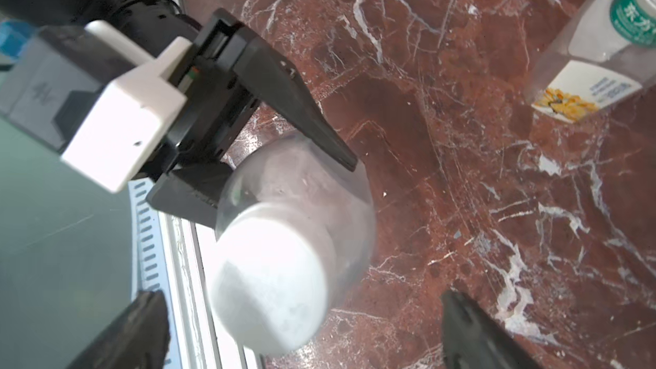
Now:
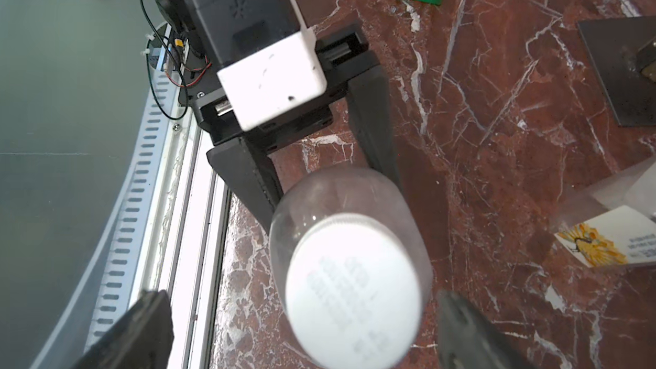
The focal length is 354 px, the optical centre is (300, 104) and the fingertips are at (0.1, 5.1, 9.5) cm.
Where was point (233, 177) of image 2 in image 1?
[178, 207]
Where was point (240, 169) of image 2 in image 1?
[180, 197]
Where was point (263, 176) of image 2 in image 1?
[206, 191]
